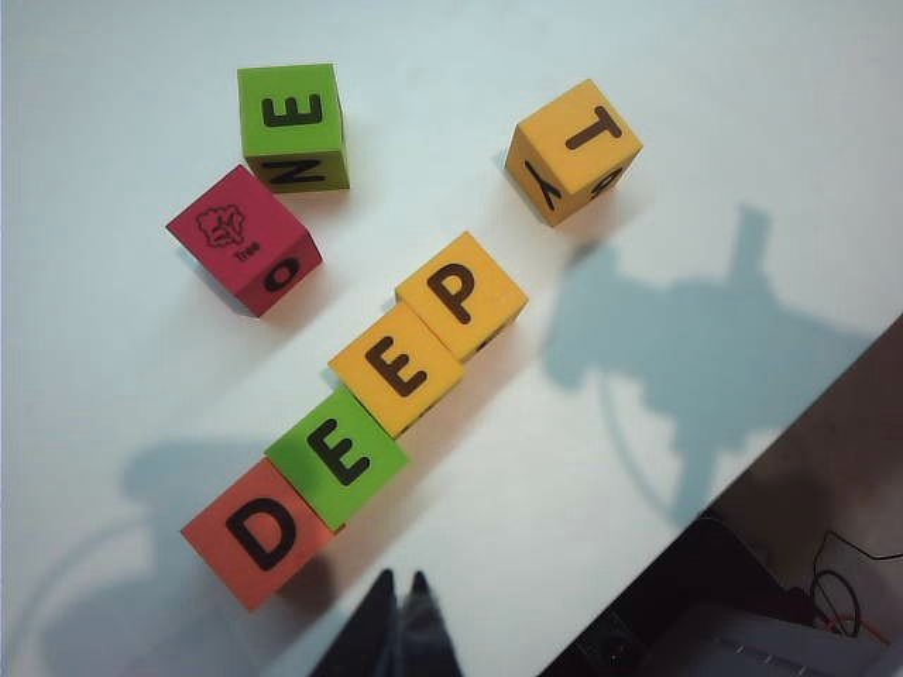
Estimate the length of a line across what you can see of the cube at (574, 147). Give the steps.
Actual size ≈ 6.7 cm
Opposite edges: (522, 187), (618, 115)
Apparent size = √((618 − 522)² + (187 − 115)²) = 120 px
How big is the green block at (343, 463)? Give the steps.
Actual size ≈ 5.1 cm
Opposite edges: (303, 417), (372, 496)
Apparent size = √((372 − 303)² + (496 − 417)²) = 105 px
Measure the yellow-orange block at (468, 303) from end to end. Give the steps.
Actual size ≈ 5.1 cm
Opposite edges: (430, 261), (496, 333)
Apparent size = √((496 − 430)² + (333 − 261)²) = 98 px
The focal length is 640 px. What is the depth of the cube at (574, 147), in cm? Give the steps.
Depth = focal length × actual size ÷ apparent size = 640 × 6.7 ÷ 120 = 35.7 cm
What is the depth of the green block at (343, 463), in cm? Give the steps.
Depth = focal length × actual size ÷ apparent size = 640 × 5.1 ÷ 105 = 31.1 cm
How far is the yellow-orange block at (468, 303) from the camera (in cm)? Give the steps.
Depth = focal length × actual size ÷ apparent size = 640 × 5.1 ÷ 98 = 33.3 cm
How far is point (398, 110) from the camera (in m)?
0.40
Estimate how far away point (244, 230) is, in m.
0.33
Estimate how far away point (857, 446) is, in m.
1.20
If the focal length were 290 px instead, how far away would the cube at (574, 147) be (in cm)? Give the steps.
Depth = focal length × actual size ÷ apparent size = 290 × 6.7 ÷ 120 = 16.2 cm
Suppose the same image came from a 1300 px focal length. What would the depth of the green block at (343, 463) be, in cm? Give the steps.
Depth = focal length × actual size ÷ apparent size = 1300 × 5.1 ÷ 105 = 63.1 cm
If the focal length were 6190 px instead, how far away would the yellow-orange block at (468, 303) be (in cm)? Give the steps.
Depth = focal length × actual size ÷ apparent size = 6190 × 5.1 ÷ 98 = 322.1 cm
